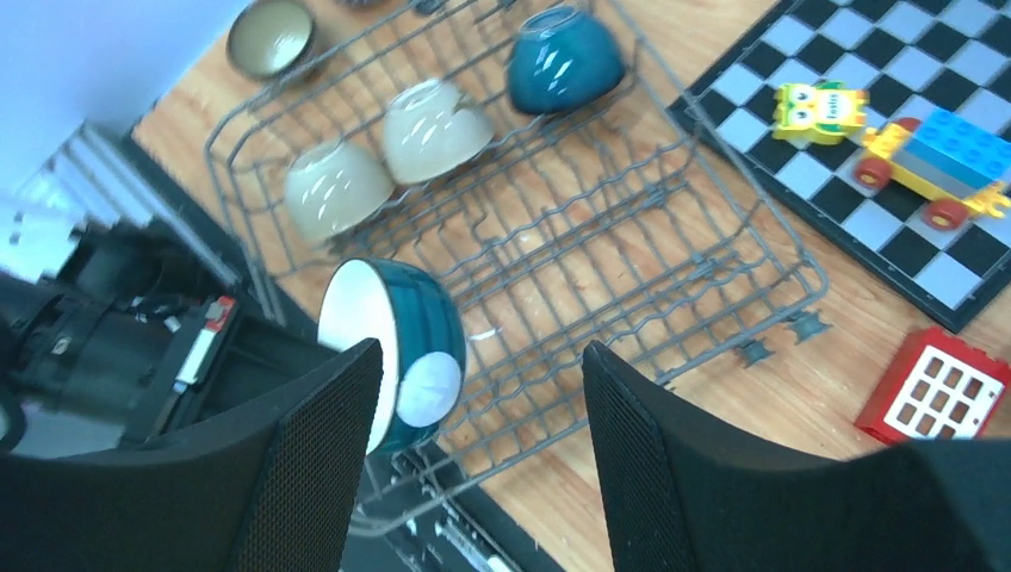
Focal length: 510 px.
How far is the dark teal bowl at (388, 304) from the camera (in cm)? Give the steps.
Actual size ≈ 10.8 cm
Edges: (359, 259), (435, 434)
Size in the image = √((435 - 359)² + (434 - 259)²) = 191 px
Depth = focal length × actual size / size in the image = 510 × 10.8 / 191 = 28.8 cm
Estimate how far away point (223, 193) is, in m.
0.62
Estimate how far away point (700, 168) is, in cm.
51.1
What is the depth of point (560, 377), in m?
0.49
